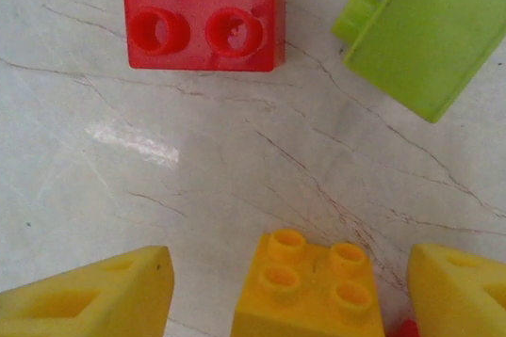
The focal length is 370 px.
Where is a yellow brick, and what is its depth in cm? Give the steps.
Location: (311, 283)
Opposite edges: (242, 288), (376, 288)
Size in the image = 376 - 242 = 134 px
Actual size ≈ 3.2 cm
Distance from the camera = focal length · actual size / size in the image = 370 · 3.2 / 134 = 8.8 cm
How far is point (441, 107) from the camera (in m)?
0.060
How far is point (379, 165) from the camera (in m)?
0.096
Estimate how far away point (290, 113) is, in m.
0.096
